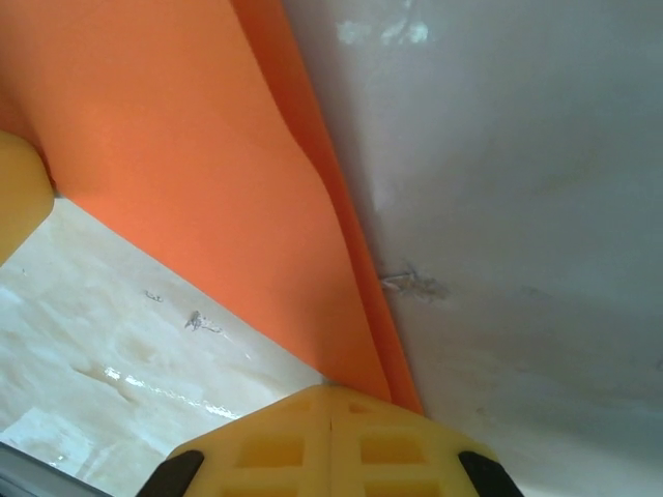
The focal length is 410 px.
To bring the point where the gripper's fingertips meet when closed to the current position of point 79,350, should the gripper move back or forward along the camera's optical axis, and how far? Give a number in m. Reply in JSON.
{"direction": "forward", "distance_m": 0.035}

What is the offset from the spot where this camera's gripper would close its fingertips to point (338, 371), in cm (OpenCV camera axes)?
(0.1, -1.1, -1.0)

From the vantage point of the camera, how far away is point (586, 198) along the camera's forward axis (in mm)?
53

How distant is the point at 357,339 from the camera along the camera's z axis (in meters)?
0.077

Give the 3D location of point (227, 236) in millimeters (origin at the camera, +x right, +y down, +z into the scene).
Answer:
(-20, -3, 78)

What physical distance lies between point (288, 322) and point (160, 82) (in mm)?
50

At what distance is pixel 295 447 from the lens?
0.230 ft

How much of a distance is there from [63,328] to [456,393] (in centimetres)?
11.7

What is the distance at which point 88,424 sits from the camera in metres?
0.153

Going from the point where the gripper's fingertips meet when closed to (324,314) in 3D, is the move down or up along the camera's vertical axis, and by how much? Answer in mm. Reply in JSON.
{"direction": "up", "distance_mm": 24}

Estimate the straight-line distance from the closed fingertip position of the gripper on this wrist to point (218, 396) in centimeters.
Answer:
3.5

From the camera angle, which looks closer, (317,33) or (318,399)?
(317,33)

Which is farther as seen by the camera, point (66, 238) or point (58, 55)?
point (66, 238)

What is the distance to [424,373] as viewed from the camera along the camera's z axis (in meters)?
0.077

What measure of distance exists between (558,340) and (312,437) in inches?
1.68

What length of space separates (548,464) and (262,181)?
0.074 metres

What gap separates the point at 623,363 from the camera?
0.061 meters

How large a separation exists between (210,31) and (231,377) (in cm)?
7.7

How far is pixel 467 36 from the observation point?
0.050m

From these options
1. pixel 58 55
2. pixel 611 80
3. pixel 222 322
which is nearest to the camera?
pixel 611 80

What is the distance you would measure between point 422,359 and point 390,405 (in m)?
0.012

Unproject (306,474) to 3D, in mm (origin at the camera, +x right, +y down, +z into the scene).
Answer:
(-4, 31, 57)

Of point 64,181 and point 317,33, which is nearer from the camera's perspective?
point 317,33

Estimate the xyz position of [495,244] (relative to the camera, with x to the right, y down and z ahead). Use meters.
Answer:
(0.024, -0.001, 0.060)

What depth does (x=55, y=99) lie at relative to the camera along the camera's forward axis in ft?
0.256

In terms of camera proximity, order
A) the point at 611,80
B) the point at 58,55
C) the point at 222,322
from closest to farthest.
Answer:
the point at 611,80, the point at 58,55, the point at 222,322

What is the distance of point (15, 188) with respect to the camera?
0.264 feet
